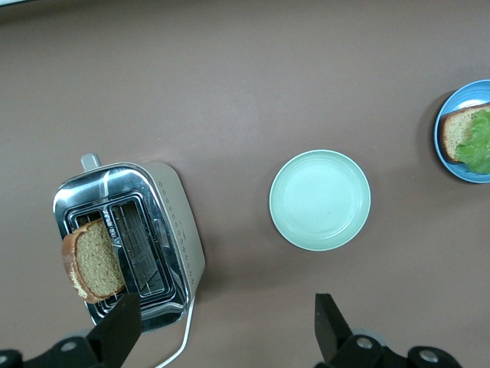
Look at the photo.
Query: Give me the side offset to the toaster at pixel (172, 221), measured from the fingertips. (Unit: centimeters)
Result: 10.0 cm to the left, approximately.
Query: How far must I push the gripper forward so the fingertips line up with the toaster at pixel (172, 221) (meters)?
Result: Looks like 0.273 m.
